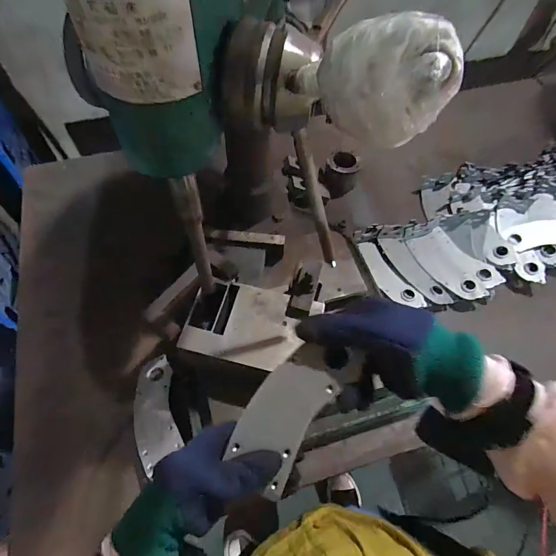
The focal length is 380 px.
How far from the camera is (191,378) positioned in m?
0.597

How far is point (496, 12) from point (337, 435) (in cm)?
160.8

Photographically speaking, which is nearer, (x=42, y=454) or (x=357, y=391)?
(x=357, y=391)

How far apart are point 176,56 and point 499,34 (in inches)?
66.09

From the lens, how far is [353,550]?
335 mm

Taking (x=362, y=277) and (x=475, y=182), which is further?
(x=475, y=182)

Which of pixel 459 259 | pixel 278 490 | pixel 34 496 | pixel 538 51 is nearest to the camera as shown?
pixel 278 490

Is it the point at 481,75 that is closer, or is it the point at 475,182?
the point at 475,182

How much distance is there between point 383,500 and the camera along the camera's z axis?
4.019 feet

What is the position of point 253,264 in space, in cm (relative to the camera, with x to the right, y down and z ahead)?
(-4.0, -2.3, 63.9)

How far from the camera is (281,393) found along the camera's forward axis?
0.354 meters

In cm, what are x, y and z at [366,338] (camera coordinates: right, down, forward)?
(7.7, 5.2, 33.3)

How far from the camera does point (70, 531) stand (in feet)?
1.827

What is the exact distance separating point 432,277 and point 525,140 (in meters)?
0.525

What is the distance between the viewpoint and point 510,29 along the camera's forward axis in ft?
4.676

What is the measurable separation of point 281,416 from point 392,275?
462mm

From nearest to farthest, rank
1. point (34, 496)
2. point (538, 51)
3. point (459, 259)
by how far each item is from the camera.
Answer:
point (34, 496), point (459, 259), point (538, 51)

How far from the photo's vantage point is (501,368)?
0.317m

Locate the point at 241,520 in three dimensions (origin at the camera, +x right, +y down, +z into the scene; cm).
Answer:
(-11.4, 74.8, 118.5)

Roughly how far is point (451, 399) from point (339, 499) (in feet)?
3.424

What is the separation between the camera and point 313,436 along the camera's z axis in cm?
40.4

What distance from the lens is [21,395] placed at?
0.611 m

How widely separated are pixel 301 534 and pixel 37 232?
69.9 centimetres
